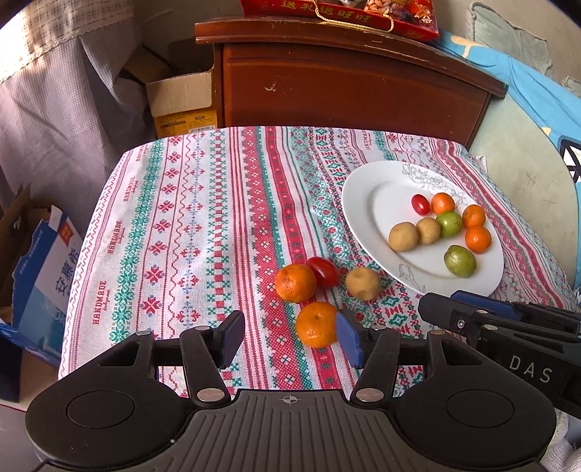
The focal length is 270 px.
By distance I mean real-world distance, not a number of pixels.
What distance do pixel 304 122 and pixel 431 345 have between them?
1.172 feet

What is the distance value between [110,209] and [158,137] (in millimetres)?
295

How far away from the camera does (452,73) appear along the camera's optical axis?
287 mm

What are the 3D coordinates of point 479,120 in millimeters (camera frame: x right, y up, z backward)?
(348, 242, -372)

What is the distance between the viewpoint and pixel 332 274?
0.21 meters

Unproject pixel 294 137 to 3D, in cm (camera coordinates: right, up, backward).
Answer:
(0.4, 15.1, -34.1)

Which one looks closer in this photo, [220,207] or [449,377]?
[449,377]

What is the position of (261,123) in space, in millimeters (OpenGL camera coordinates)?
(-43, 182, -356)

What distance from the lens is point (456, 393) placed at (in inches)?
2.12

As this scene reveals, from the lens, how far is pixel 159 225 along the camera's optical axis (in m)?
0.24

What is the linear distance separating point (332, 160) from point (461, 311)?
25.0 cm

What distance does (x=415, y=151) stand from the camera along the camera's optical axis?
1.218ft

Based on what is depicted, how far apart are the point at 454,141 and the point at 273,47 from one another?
355 millimetres

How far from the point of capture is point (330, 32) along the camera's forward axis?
247mm

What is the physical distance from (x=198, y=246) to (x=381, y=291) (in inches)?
6.50

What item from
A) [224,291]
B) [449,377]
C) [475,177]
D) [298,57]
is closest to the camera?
[449,377]

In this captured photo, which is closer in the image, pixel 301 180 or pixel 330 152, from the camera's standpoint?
pixel 301 180

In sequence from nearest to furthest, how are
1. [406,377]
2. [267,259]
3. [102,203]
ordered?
1. [406,377]
2. [267,259]
3. [102,203]

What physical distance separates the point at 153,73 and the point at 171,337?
55.5cm

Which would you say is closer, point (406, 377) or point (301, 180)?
point (406, 377)

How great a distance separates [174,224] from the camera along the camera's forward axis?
248mm

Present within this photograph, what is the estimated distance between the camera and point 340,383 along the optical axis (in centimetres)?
17.2

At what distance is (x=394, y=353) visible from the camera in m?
0.08
